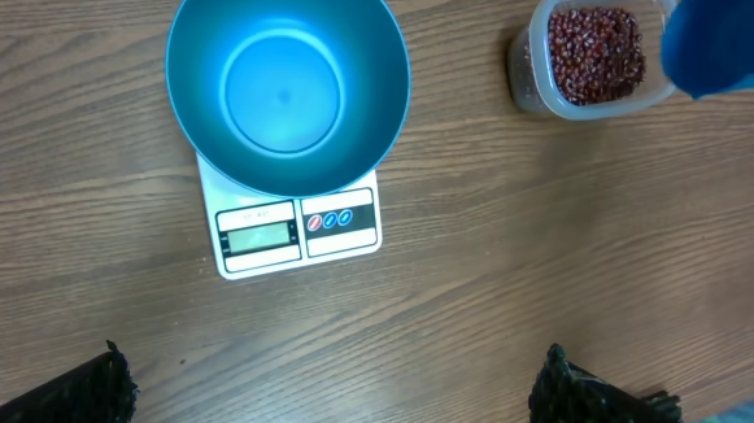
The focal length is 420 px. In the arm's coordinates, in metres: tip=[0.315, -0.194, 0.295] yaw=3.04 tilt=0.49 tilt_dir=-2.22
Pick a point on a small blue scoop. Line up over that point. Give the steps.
Small blue scoop: pixel (709, 33)
Where the gripper would land: (252, 251)
Error right in the image: about 0.320 m
Error up in the image: about 0.171 m
Image right, in the arm's axes = (cos(yaw), sin(yaw)) = (cos(3.04), sin(3.04)) = (-0.995, 0.101)
Image up, in the arm's axes = (-sin(yaw), cos(yaw)) = (-0.101, -0.995)
Move = error right * image right + error up * image up = 0.320 * (-0.995, 0.101) + 0.171 * (-0.101, -0.995) = (-0.336, -0.138) m
Goal = tip + move = (0.315, -0.194) + (-0.336, -0.138) = (-0.021, -0.332) m
Distance to move = sqrt((-0.336)^2 + (-0.138)^2) = 0.363 m
Lined up before the move (within 0.02 m)? 0.363 >= 0.02, so no
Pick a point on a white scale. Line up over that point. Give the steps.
White scale: pixel (277, 234)
Where the gripper would land: (252, 251)
Error right in the image: about 0.022 m
Error up in the image: about 0.015 m
Image right, in the arm's axes = (cos(yaw), sin(yaw)) = (cos(3.04), sin(3.04)) = (-0.995, 0.101)
Image up, in the arm's axes = (-sin(yaw), cos(yaw)) = (-0.101, -0.995)
Move = error right * image right + error up * image up = 0.022 * (-0.995, 0.101) + 0.015 * (-0.101, -0.995) = (-0.023, -0.013) m
Goal = tip + move = (0.315, -0.194) + (-0.023, -0.013) = (0.292, -0.207) m
Distance to move = sqrt((-0.023)^2 + (-0.013)^2) = 0.026 m
Lined up before the move (within 0.02 m)? 0.026 >= 0.02, so no
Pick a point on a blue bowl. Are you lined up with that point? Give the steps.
Blue bowl: pixel (288, 64)
Where the gripper would land: (252, 251)
Error right in the image: about 0.027 m
Error up in the image: about 0.157 m
Image right, in the arm's axes = (cos(yaw), sin(yaw)) = (cos(3.04), sin(3.04)) = (-0.995, 0.101)
Image up, in the arm's axes = (-sin(yaw), cos(yaw)) = (-0.101, -0.995)
Move = error right * image right + error up * image up = 0.027 * (-0.995, 0.101) + 0.157 * (-0.101, -0.995) = (-0.043, -0.153) m
Goal = tip + move = (0.315, -0.194) + (-0.043, -0.153) = (0.272, -0.347) m
Distance to move = sqrt((-0.043)^2 + (-0.153)^2) = 0.159 m
Lined up (within 0.02 m)? 0.159 >= 0.02, so no
